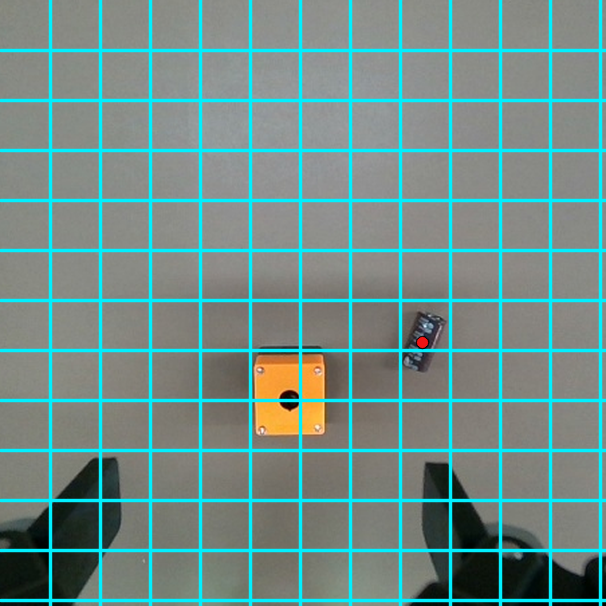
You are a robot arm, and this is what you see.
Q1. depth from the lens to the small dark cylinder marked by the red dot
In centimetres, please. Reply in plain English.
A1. 56.6 cm, roughly.

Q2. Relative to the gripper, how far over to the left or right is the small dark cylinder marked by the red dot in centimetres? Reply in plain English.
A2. From here, 13.7 cm right.

